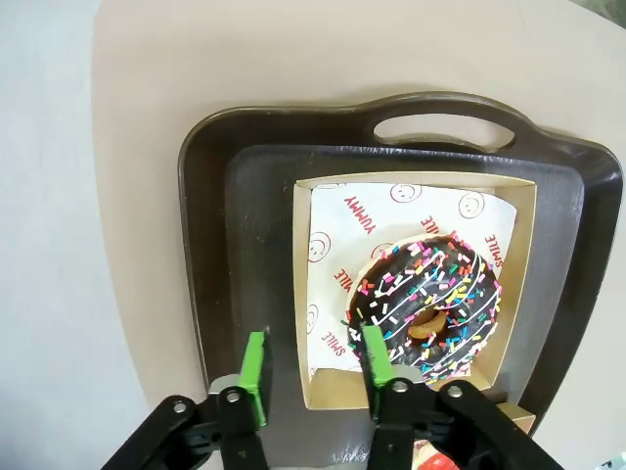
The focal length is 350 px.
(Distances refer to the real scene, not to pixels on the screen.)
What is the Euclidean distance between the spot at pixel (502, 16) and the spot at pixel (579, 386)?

approx. 35.1 cm

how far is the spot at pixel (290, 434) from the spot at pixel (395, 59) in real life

approx. 28.8 cm

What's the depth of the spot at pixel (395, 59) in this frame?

approx. 17.8 cm

